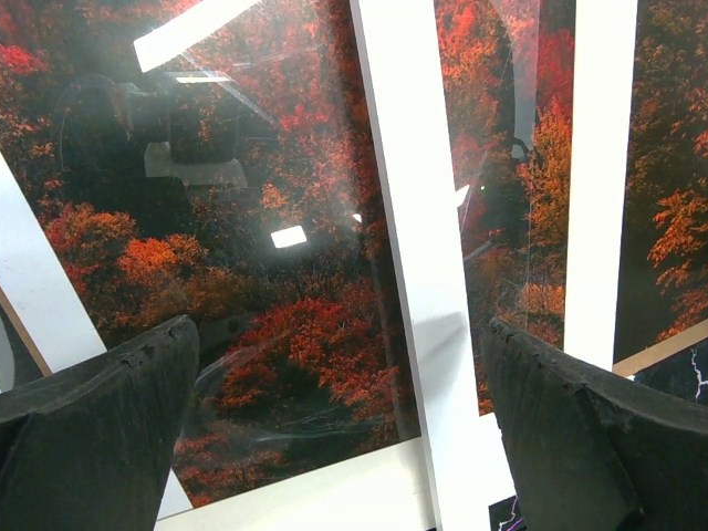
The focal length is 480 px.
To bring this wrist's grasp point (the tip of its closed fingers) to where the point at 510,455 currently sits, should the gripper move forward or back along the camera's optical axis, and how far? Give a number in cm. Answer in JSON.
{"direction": "back", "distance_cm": 2.3}

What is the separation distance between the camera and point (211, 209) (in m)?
0.142

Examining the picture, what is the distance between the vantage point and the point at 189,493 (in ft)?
0.546

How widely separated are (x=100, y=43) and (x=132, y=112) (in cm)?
1.8

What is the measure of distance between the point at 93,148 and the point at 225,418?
95mm

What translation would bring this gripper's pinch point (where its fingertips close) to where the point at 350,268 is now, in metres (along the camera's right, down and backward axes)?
(0.003, -0.018, -0.012)

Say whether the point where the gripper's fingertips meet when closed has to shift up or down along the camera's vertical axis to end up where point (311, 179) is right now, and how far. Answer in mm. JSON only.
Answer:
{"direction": "up", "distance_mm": 46}

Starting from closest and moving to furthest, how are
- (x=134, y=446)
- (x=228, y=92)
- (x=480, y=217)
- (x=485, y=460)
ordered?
(x=134, y=446) → (x=228, y=92) → (x=480, y=217) → (x=485, y=460)

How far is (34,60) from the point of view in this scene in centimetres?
11.9

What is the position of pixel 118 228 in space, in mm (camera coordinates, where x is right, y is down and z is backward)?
(-68, -11, -136)

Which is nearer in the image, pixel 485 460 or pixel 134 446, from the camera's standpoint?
pixel 134 446

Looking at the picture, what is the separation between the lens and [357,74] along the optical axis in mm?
145

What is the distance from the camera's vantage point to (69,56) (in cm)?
12.1

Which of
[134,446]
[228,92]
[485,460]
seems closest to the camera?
[134,446]

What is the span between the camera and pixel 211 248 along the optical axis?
0.146m

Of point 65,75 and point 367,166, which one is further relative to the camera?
point 367,166

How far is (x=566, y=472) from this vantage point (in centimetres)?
9.3

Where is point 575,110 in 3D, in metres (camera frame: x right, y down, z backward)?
(0.080, -0.056, -0.172)

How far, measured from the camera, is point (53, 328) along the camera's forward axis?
137 mm

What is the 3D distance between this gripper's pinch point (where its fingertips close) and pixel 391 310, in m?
0.029

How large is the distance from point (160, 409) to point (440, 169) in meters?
0.111

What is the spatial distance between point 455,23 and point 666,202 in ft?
0.394

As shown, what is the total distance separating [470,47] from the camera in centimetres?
15.3

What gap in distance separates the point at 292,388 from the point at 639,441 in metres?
0.117

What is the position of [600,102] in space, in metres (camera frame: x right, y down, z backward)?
(0.089, -0.059, -0.174)

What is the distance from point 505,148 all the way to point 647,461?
0.121m

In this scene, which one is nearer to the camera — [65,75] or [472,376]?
[65,75]
